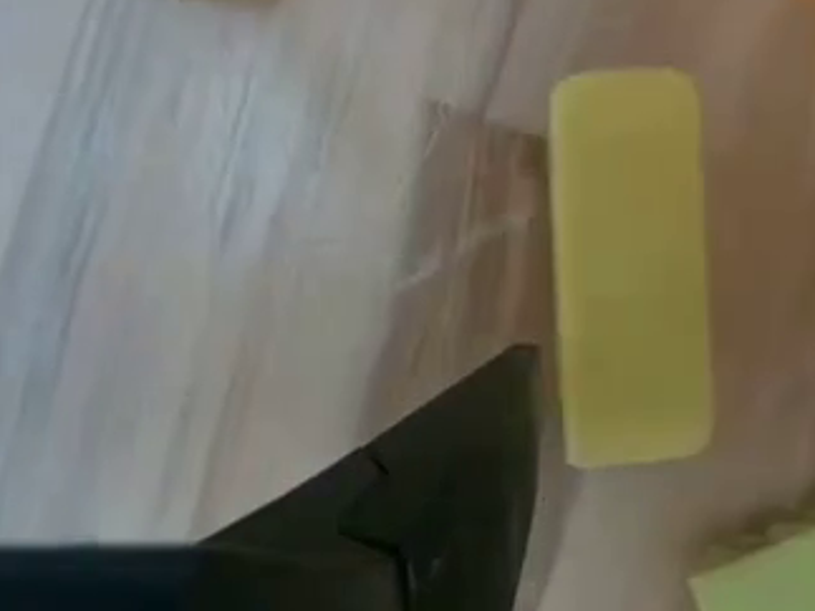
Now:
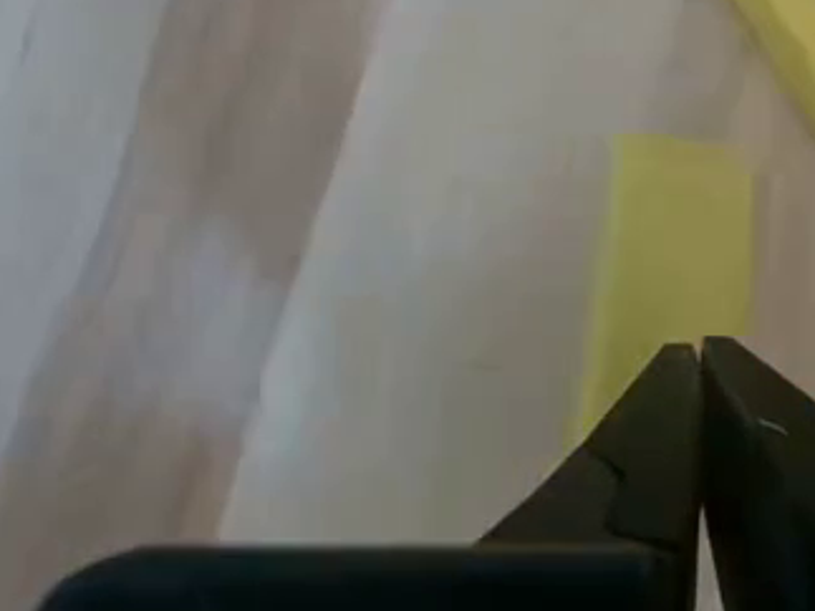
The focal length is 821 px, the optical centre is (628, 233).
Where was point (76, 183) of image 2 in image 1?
out of view
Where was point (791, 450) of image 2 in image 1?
on the gripper
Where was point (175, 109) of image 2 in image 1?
out of view
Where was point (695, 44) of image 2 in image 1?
out of view
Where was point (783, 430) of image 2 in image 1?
on the gripper
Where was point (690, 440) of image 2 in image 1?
on the gripper
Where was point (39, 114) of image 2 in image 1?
out of view
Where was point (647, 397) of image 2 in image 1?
on the gripper
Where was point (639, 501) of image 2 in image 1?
on the gripper
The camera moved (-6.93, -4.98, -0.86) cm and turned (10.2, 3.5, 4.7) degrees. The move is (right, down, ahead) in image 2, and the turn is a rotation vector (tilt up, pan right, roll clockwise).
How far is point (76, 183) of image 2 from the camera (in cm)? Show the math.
Match in image 1: out of view, so can't triangulate
Depth by eye ≈ 10.9 cm
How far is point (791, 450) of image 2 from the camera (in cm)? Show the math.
Match in image 1: it moves with the camera, so can't triangulate
Depth by eye ≈ 7.3 cm
